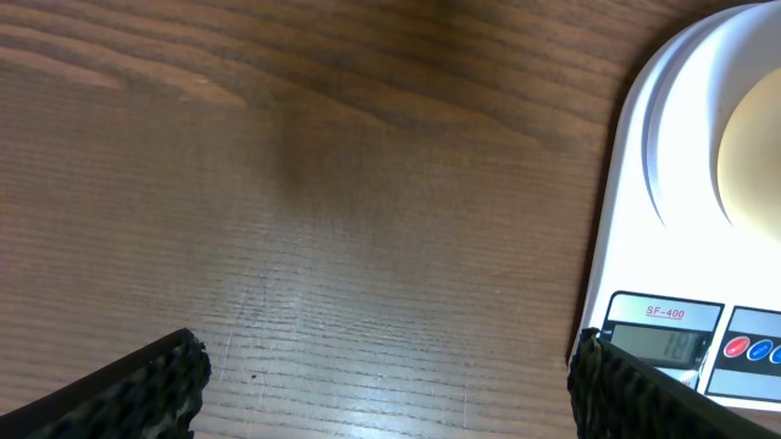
1. Is the gap between the fingertips and the white scale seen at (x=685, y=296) smaller than 35 centimetres?
yep
